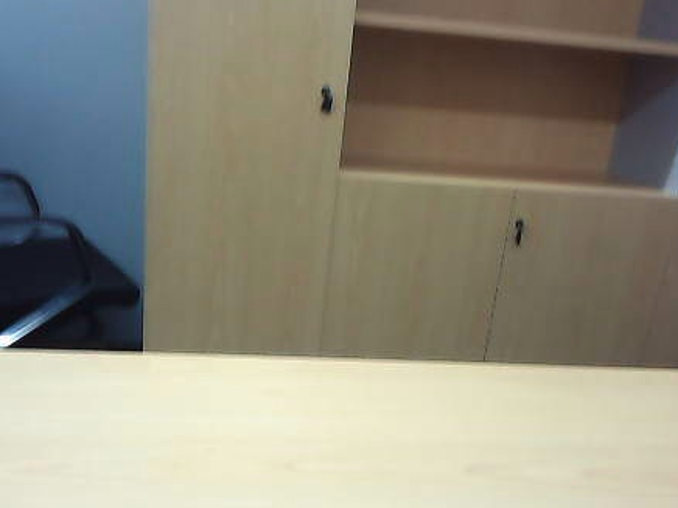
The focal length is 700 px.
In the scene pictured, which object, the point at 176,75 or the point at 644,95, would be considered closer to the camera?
the point at 176,75

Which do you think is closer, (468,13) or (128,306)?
(128,306)

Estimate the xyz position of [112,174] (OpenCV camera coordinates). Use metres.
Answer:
(-0.737, -0.258, 2.288)

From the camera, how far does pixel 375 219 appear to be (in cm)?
197.0

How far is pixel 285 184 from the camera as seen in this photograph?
6.232ft

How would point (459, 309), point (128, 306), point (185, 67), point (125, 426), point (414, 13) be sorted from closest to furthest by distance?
point (125, 426)
point (185, 67)
point (128, 306)
point (459, 309)
point (414, 13)

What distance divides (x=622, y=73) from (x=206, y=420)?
2.22 metres

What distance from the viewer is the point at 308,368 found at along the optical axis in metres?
0.75

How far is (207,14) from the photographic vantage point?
174.9 cm

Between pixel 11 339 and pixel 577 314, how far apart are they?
5.218 ft

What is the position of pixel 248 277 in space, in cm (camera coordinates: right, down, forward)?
(-25.4, 6.5, 195.9)

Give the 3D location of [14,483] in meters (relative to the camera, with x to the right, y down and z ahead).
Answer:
(-0.238, 0.169, 0.505)

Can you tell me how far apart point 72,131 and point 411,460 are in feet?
6.40

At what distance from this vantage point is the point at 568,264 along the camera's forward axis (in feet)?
6.91

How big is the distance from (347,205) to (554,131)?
0.91m

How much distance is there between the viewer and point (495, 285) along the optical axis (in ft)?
6.85

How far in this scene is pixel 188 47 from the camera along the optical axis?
176.3 centimetres

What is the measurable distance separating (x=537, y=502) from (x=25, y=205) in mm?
2046

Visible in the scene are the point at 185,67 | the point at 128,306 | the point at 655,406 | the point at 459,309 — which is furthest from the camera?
the point at 459,309

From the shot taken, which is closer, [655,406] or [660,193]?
[655,406]

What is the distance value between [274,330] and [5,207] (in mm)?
957

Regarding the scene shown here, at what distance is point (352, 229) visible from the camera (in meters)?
1.97

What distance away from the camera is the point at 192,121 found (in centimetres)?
181.4
